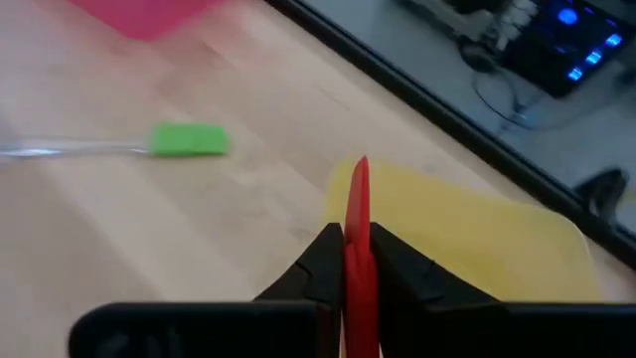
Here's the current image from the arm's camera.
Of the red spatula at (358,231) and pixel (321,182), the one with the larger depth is pixel (321,182).
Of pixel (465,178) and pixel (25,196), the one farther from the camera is pixel (465,178).
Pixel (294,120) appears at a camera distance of 31.8 centimetres.
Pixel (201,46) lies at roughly 34.3 centimetres from the camera.
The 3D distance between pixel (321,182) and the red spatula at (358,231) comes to 20.0 centimetres.
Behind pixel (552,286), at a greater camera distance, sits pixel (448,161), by 5.6 centimetres.
